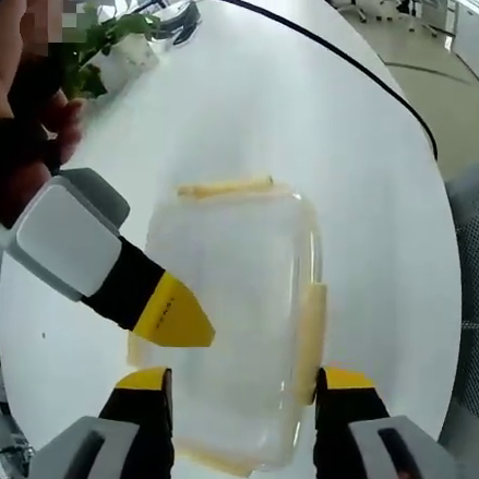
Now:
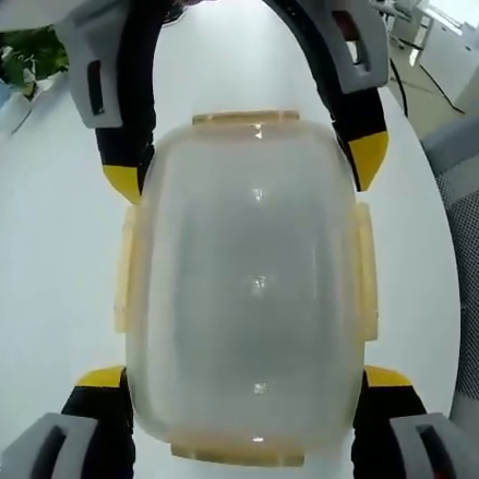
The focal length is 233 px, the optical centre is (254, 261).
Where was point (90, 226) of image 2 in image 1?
hidden
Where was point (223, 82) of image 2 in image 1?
[228, 128]
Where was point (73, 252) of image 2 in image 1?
hidden
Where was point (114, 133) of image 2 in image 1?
moved
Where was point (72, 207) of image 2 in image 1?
hidden
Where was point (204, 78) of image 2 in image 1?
[211, 122]
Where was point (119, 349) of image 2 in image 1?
hidden
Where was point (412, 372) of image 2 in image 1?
hidden
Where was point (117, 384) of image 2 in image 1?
on the gripper
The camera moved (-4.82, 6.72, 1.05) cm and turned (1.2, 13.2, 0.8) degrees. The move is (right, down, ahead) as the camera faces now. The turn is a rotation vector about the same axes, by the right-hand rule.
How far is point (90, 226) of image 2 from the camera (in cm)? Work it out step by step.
Match in image 1: hidden, so can't triangulate
Estimated depth ≈ 18.6 cm
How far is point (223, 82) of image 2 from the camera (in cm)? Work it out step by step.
Match in image 1: (228, 128)
Lens distortion: too large to triangulate
Estimated depth ≈ 21.6 cm
